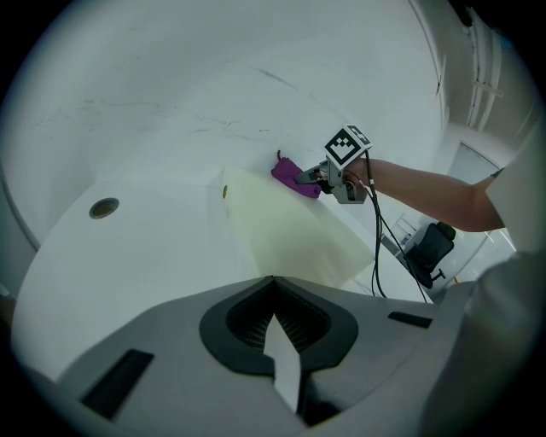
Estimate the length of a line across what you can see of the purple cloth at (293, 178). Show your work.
Actual size ≈ 14.9 cm
Endpoints: (276, 164), (317, 198)
Size in the image = √((317 - 276)² + (198 - 164)²) = 53 px
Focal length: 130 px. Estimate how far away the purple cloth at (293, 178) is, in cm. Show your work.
Depth = focal length · actual size / size in the image = 130 · 14.9 / 53 = 36.5 cm
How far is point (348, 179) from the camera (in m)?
0.260
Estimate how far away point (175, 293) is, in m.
0.120
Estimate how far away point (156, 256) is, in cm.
14.2
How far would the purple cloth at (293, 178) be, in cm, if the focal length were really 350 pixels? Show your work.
Depth = focal length · actual size / size in the image = 350 · 14.9 / 53 = 98.4 cm
